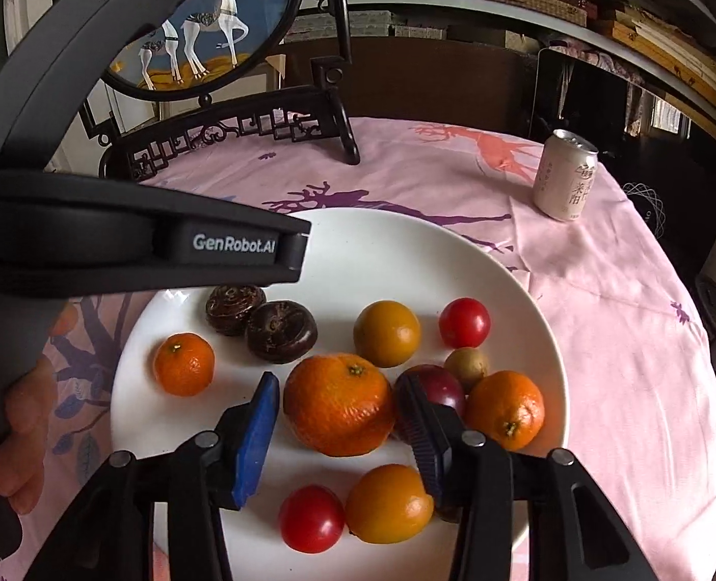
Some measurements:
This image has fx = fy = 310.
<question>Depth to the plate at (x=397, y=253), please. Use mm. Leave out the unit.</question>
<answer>225</answer>
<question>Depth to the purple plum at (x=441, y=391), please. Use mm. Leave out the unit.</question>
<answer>131</answer>
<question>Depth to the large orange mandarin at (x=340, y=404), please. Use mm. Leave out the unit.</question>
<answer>98</answer>
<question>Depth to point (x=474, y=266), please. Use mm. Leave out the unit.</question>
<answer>202</answer>
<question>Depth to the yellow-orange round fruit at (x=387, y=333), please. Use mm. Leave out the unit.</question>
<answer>159</answer>
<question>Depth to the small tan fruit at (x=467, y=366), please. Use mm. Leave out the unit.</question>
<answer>151</answer>
